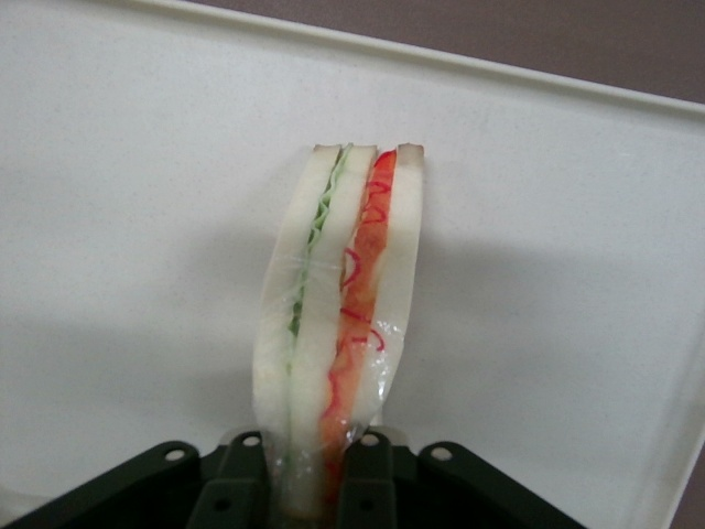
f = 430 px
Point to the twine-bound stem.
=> No twine-bound stem visible
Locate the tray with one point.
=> 133,219
